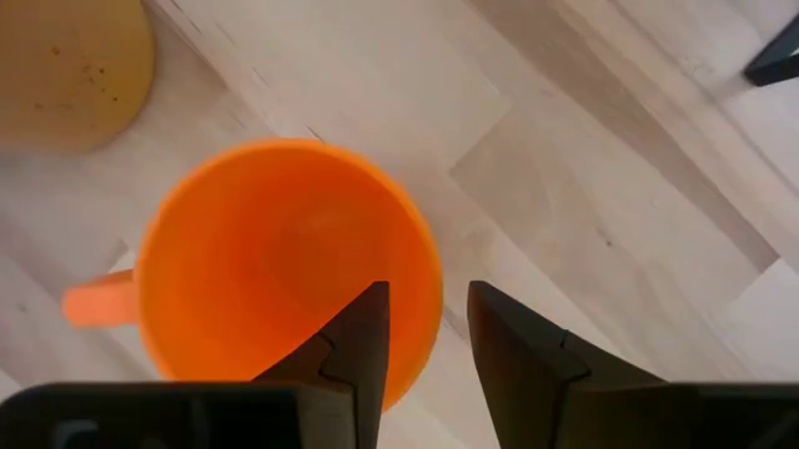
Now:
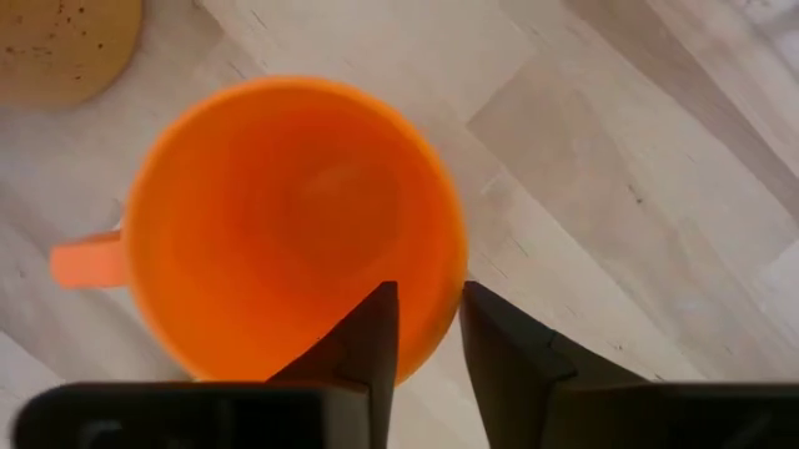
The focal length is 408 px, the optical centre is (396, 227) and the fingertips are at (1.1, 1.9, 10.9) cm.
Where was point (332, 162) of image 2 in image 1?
[324, 207]
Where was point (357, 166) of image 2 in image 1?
[347, 210]
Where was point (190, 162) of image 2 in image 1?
[196, 210]
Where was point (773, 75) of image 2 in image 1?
[721, 131]
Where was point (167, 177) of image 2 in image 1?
[176, 224]
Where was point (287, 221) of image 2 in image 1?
[280, 260]
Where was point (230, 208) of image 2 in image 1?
[228, 250]
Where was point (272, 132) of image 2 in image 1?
[270, 182]
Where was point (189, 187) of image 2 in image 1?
[193, 232]
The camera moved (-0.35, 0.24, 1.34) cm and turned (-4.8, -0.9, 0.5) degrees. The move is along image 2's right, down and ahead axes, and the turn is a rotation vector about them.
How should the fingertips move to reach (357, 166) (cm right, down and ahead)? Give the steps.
Match in image 1: (347, 210)
Lens distortion: small
Without the rotation = (347, 210) rotated by (4.8, 0.9, -0.5) degrees = (353, 176)
Disparity in y = 176 − 166 = 10 px
Pixels from centre = 176 − 227 = -51 px
Depth = (focal length × move down − pixels from centre × move ahead) / disparity = (408 × 0.24 − (-51) × 1.34) / 10 = (97.92 − (-68.34)) / 10 = 166.26 / 10 = 16.6 cm
Right of the camera = (x − centre x) × depth / focal length = (357 − 396) × 16.6 / 408 = -1.6 cm
Down from the camera = (y − centre y) × depth / focal length = (166 − 227) × 16.6 / 408 = -2.5 cm
From the fingertips = (right, down, depth) − fingertips = (-1.6, -2.5, 16.6) − (1.1, 1.9, 10.9) = (-2.7, -4.4, 5.7) cm
Between the fingers? no
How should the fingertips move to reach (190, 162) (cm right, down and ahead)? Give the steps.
Match in image 1: (196, 210)
Lens distortion: small
Without the rotation = (196, 210) rotated by (4.8, 0.9, -0.5) degrees = (202, 178)
Disparity in y = 178 − 162 = 16 px
Pixels from centre = 178 − 227 = -49 px
Depth = (focal length × move down − pixels from centre × move ahead) / disparity = (408 × 0.24 − (-49) × 1.34) / 16 = (97.92 − (-65.66)) / 16 = 163.58 / 16 = 10.2 cm
Right of the camera = (x − centre x) × depth / focal length = (190 − 396) × 10.2 / 408 = -5.1 cm
Down from the camera = (y − centre y) × depth / focal length = (162 − 227) × 10.2 / 408 = -1.6 cm
From the fingertips = (right, down, depth) − fingertips = (-5.1, -1.6, 10.2) − (1.1, 1.9, 10.9) = (-6.2, -3.5, -0.7) cm
Between the fingers? no
